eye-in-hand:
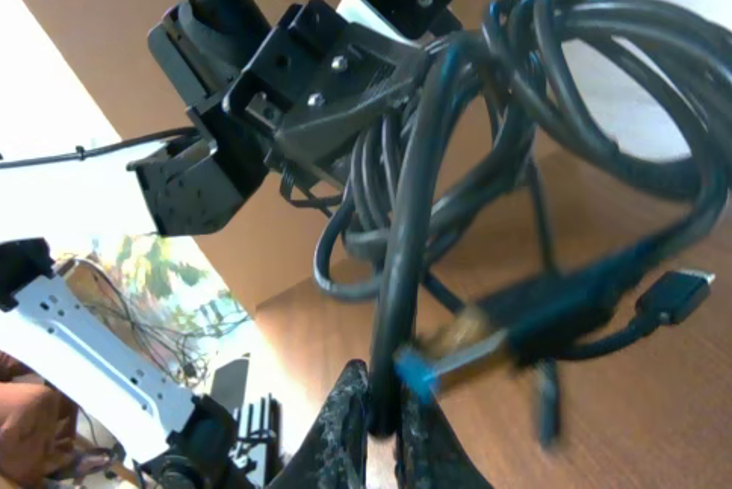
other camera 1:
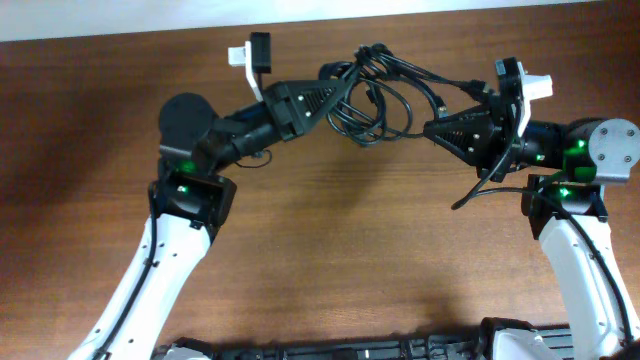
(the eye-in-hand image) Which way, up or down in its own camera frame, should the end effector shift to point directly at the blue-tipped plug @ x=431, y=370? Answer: Up.
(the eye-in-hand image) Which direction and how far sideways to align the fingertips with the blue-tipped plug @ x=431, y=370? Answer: Right by 0.8 cm.
